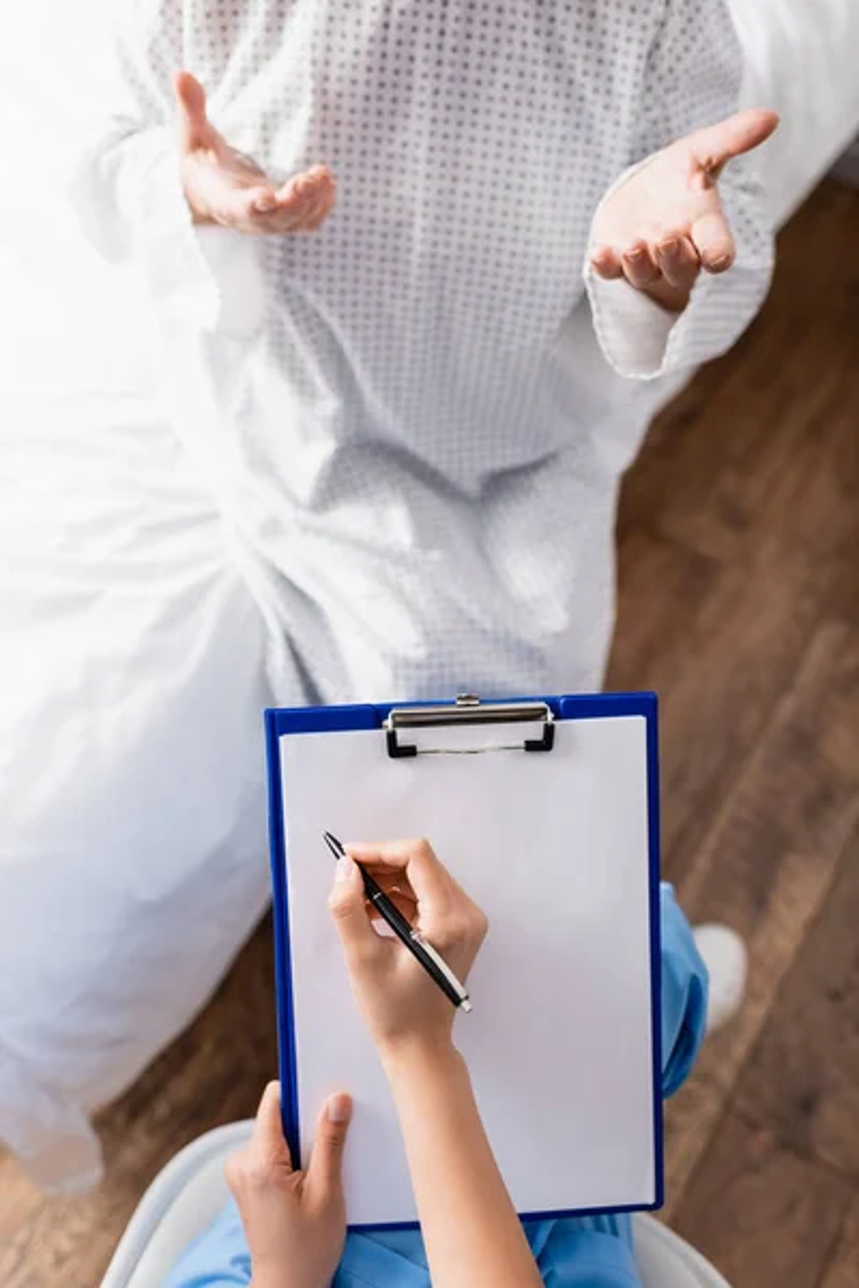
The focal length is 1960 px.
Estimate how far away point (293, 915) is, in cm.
113.4
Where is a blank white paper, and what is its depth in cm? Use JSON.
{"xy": [522, 971], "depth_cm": 116.6}
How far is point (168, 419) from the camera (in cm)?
148.9
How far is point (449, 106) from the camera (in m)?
1.326
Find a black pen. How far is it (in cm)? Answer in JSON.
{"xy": [406, 932], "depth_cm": 104.2}
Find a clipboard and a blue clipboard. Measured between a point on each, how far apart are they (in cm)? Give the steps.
Clipboard: at (458, 750), depth ~ 113.7 cm
Blue clipboard: at (282, 909), depth ~ 113.3 cm
Gap in the image plane ~ 13.7 cm
Depth gap = 113.7 - 113.3 = 0.4 cm
Total distance = sqrt(gap in the image plane**2 + depth gap**2) = sqrt(13.7**2 + 0.4**2) = 13.7 cm
